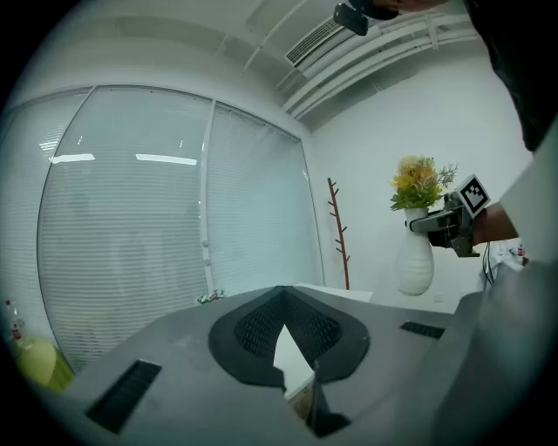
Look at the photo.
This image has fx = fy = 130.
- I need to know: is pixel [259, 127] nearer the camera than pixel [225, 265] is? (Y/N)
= N.
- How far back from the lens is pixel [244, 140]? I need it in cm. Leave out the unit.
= 95.7
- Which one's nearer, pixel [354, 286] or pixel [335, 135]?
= pixel [354, 286]
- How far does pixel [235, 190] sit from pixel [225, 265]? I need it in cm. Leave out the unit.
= 48.5
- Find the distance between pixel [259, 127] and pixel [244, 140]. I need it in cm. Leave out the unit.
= 28.7
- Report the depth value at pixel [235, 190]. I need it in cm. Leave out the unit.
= 84.5
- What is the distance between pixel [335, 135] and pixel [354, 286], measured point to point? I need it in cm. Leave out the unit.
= 178.4
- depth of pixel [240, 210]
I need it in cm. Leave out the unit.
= 84.3
